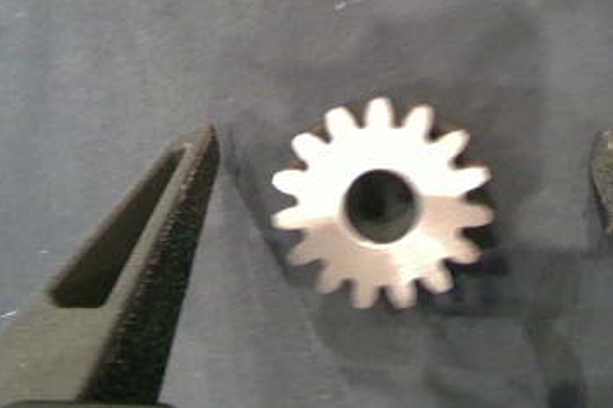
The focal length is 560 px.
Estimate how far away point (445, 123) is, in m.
0.130
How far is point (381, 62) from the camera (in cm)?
12.9
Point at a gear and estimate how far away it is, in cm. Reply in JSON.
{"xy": [384, 212], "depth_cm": 12.9}
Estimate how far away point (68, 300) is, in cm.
7.8
